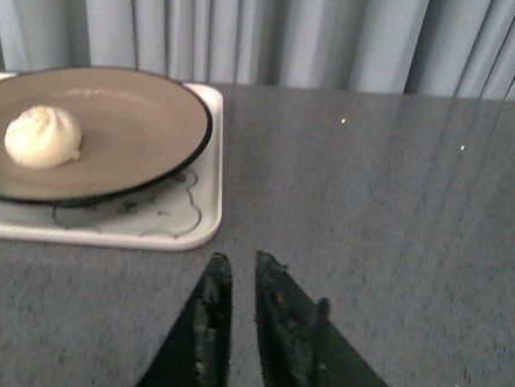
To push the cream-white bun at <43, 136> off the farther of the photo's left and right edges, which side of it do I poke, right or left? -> left
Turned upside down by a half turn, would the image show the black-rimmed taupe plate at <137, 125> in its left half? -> no
